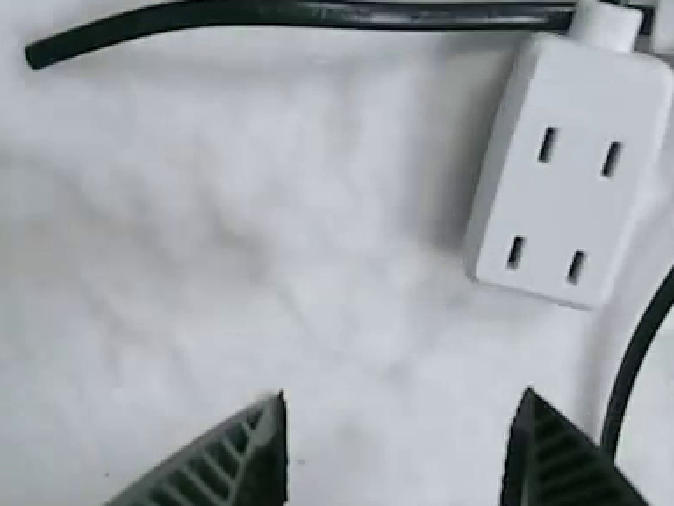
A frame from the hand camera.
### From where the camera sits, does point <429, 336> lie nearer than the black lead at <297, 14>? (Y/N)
N

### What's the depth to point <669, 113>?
About 15.3cm from the camera.

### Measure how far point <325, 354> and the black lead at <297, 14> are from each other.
Close to 7.8cm.

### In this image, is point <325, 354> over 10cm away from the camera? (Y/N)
Y

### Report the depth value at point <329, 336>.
That's 18.9cm.

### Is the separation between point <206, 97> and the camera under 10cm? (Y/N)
N

